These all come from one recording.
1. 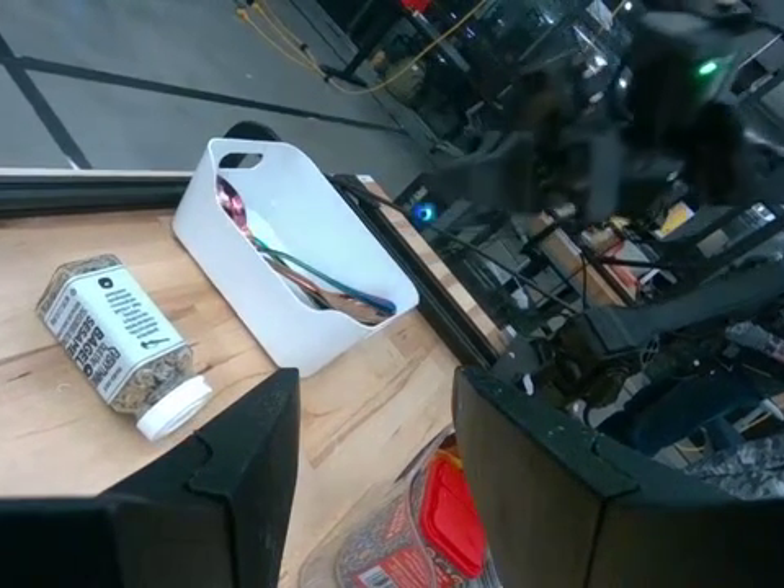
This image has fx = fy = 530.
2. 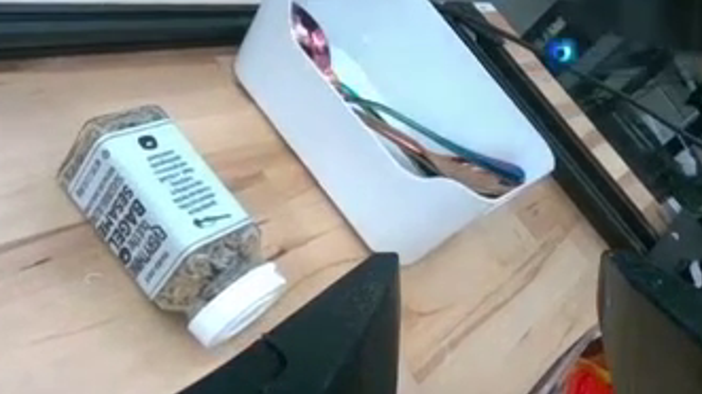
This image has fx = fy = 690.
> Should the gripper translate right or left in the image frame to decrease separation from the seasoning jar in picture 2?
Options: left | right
left
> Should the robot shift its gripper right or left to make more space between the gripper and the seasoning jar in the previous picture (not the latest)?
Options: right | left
right
